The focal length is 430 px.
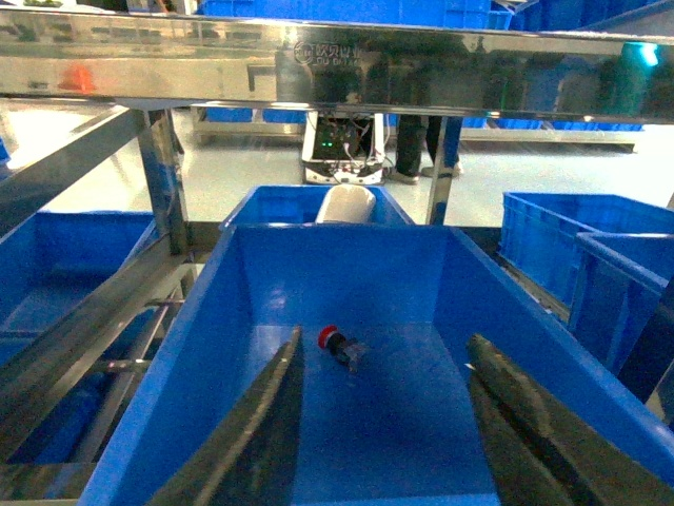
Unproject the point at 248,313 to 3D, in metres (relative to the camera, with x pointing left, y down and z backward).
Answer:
(0.151, 0.082, -0.657)

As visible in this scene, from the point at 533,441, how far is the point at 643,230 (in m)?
1.19

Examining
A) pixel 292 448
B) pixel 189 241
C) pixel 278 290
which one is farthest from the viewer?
pixel 189 241

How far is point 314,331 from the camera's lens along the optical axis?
0.68m

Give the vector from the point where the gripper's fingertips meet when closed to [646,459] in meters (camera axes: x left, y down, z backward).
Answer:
(-0.185, 0.106, -0.171)

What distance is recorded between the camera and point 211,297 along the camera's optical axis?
0.45 m

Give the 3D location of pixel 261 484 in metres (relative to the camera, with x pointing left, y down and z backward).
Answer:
(0.014, 0.037, -0.070)

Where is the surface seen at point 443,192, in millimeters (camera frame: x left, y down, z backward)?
(-244, -170, -1056)

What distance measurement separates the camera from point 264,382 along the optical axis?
8.1 centimetres

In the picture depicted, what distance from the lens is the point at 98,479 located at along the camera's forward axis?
0.737ft

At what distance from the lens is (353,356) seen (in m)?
0.58

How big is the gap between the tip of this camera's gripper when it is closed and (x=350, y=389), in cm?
48.2

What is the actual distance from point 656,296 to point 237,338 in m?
0.53

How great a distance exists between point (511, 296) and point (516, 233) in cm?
64.0

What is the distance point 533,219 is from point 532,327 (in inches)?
24.42

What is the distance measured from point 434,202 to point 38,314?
0.98 m

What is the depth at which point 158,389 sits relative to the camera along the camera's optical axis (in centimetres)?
29.3

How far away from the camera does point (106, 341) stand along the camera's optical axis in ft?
2.23

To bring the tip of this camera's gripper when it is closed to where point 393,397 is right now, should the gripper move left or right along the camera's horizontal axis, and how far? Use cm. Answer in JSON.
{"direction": "right", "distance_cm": 5.3}

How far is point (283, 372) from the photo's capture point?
82mm

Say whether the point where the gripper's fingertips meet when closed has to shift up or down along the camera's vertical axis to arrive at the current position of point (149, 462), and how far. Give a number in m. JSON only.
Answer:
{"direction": "down", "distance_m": 0.103}

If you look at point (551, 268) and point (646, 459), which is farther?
point (551, 268)

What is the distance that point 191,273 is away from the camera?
1033 millimetres

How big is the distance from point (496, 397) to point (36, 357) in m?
0.63

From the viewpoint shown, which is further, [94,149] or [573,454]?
[94,149]

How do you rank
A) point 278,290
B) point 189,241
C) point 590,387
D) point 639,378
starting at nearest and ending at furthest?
point 590,387 → point 639,378 → point 278,290 → point 189,241

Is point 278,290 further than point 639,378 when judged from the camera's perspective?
Yes
